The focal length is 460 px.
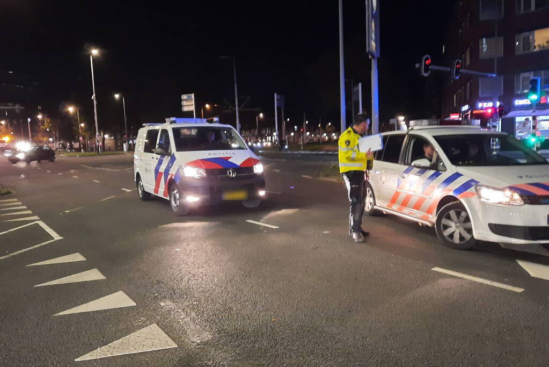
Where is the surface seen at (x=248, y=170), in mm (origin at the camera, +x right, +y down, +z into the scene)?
(-528, -269, 9258)

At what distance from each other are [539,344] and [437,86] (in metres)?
78.0

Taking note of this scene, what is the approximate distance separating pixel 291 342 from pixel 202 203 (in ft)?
18.2

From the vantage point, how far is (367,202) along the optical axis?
28.9ft

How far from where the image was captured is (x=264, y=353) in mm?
3438

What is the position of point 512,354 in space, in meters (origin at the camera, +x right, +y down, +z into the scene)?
(1.72, 1.24, 3.33)

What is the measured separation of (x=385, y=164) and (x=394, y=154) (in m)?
0.26

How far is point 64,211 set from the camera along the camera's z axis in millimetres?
10586

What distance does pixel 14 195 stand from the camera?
46.1ft

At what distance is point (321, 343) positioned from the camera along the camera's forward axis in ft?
11.7

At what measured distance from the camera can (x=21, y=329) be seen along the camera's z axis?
399 centimetres

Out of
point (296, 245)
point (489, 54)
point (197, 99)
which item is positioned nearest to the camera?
point (296, 245)

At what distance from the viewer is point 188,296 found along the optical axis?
4.72 metres

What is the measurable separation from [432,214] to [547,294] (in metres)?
2.26

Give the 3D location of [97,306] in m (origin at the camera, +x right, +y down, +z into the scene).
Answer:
(-1.73, 1.20, 4.52)

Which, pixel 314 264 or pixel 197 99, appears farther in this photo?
pixel 197 99

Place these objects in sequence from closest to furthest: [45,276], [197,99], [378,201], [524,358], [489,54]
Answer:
[524,358] < [45,276] < [378,201] < [489,54] < [197,99]

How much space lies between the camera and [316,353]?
3.41m

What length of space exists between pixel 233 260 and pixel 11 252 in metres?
3.46

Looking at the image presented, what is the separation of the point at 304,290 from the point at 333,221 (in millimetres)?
3760

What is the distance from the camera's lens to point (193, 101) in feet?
108

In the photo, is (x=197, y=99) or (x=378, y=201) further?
(x=197, y=99)
